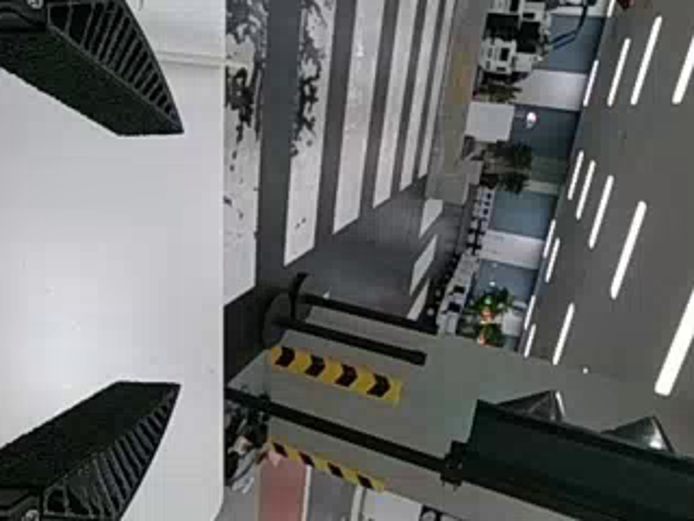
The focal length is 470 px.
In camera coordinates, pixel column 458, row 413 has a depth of 2.49 metres.
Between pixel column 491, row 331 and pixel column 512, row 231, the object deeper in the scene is pixel column 512, row 231.
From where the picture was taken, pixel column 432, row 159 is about 6.51 metres away.
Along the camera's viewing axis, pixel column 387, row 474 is 2.68 metres out.
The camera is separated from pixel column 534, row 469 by 1.60 metres.
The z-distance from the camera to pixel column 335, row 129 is 2.97 metres.
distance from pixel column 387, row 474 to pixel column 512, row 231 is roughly 13.24 metres
